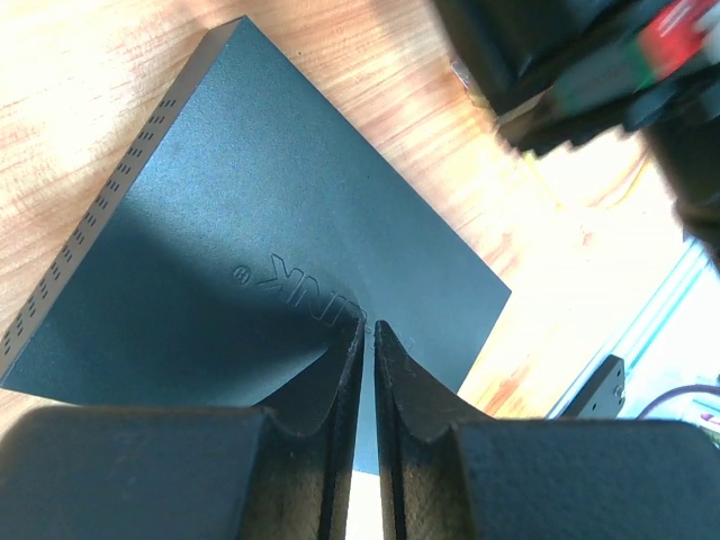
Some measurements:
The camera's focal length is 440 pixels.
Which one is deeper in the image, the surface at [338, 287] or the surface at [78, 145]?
surface at [338, 287]
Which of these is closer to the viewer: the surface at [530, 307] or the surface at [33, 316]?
surface at [33, 316]
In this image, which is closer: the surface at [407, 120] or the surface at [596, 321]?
surface at [407, 120]
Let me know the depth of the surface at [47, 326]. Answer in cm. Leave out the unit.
9.8
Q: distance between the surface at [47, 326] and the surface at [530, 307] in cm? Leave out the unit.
24.0
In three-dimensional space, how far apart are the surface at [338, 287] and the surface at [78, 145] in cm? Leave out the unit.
8.1
